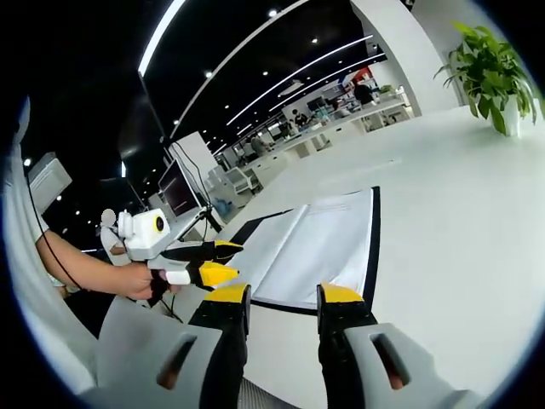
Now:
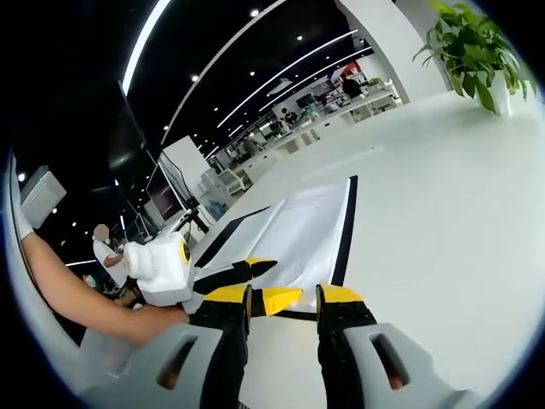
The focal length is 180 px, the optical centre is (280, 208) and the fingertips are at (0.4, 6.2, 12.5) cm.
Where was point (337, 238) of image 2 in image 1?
[367, 246]
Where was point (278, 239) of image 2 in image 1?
[305, 243]
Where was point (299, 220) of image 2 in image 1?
[326, 226]
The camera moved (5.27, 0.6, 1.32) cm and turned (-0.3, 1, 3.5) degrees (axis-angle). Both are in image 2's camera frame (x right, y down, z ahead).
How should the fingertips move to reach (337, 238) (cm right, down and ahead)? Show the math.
Match in image 1: (367, 246)
Lens distortion: too large to triangulate
Depth: about 24.0 cm
Right of the camera: about 8.0 cm
Down from the camera: about 4.1 cm
Offset = (right, down, depth) - fingertips = (8.0, 4.1, 24.0) - (0.4, 6.2, 12.5) = (7.6, -2.1, 11.5) cm
Between the fingers? no
